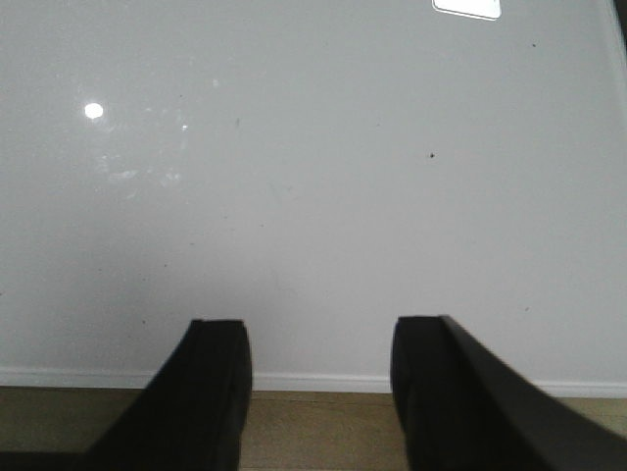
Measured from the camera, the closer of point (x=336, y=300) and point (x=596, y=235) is point (x=336, y=300).
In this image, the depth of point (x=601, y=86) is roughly 0.43m.
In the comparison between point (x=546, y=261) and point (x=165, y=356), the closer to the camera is point (x=165, y=356).
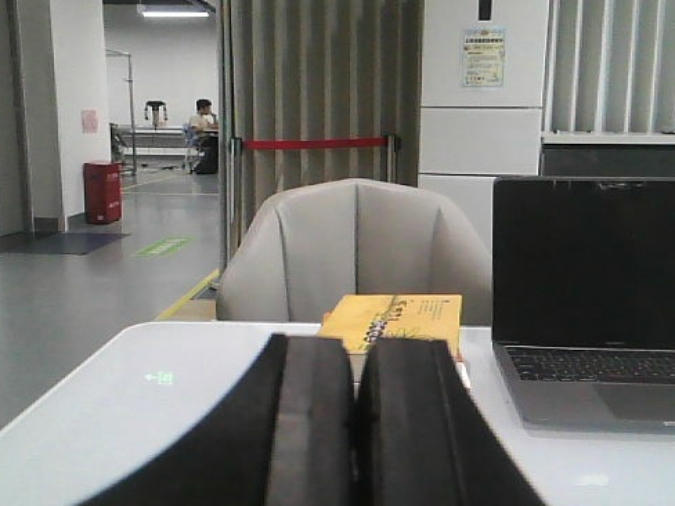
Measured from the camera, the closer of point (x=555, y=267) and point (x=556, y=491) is point (x=556, y=491).
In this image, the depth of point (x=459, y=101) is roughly 3.26m.
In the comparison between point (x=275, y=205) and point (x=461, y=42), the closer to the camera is point (x=275, y=205).
